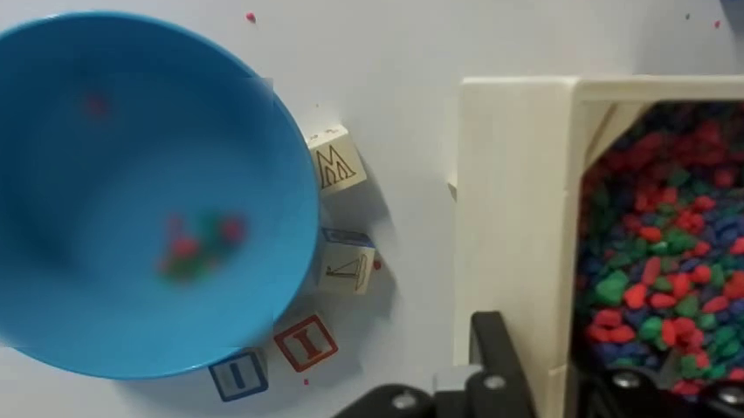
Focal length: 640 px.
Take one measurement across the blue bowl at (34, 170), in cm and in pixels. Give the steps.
True size ≈ 17.1 cm
Edges: (113, 12), (113, 379)
Apparent size = 379 - 12 = 367 px
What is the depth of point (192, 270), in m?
0.37
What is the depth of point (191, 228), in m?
0.37
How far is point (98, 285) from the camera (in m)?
0.36
